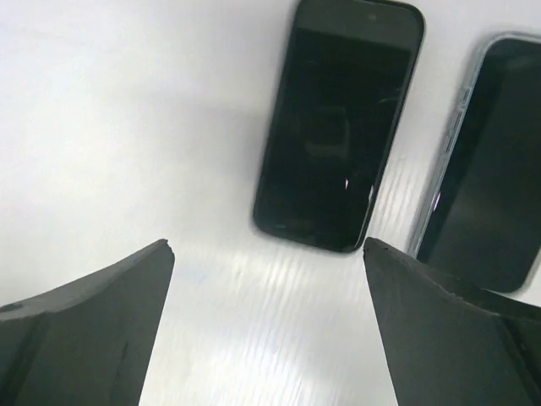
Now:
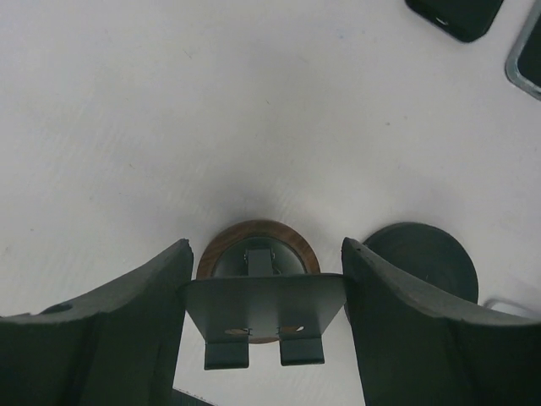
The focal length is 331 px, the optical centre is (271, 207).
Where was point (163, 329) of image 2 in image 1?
on the gripper
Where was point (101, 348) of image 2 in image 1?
on the gripper
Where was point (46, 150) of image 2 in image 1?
out of view
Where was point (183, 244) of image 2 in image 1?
on the gripper
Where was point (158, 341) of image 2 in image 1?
on the gripper
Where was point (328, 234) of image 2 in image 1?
out of view
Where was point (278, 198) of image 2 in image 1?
out of view
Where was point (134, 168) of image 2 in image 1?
out of view
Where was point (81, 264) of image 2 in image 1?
out of view
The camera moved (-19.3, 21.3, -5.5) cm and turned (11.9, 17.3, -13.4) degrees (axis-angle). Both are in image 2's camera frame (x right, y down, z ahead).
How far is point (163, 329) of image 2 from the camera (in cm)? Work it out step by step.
Match in image 1: it moves with the camera, so can't triangulate
Estimated depth ≈ 10.3 cm
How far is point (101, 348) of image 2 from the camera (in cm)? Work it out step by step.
Match in image 1: it moves with the camera, so can't triangulate
Estimated depth ≈ 6.6 cm
